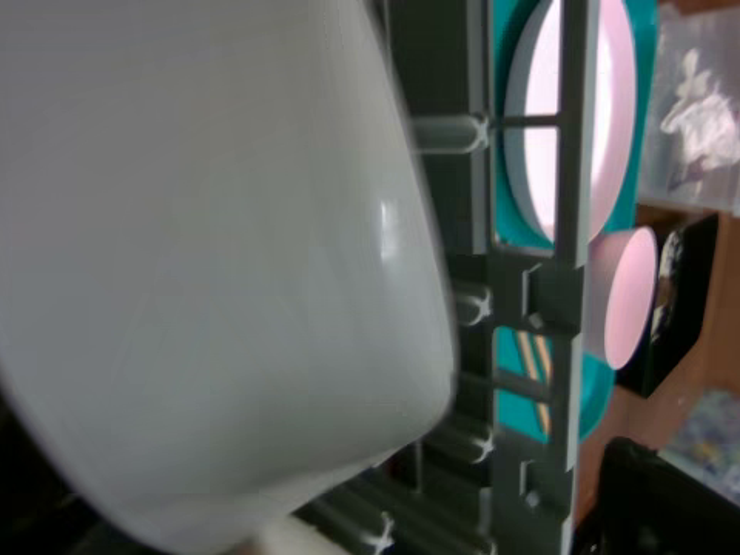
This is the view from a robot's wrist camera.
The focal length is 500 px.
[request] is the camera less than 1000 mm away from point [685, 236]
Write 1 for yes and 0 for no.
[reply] 1
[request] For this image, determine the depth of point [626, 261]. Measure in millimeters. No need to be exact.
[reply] ~379 mm
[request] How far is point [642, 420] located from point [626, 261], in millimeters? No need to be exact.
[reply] ~438 mm
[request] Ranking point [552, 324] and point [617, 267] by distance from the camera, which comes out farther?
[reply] Point [617, 267]
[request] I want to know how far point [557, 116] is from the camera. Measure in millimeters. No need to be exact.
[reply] ~165 mm
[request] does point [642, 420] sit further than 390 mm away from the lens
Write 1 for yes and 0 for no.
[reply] 1
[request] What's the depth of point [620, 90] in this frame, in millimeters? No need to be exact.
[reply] ~387 mm
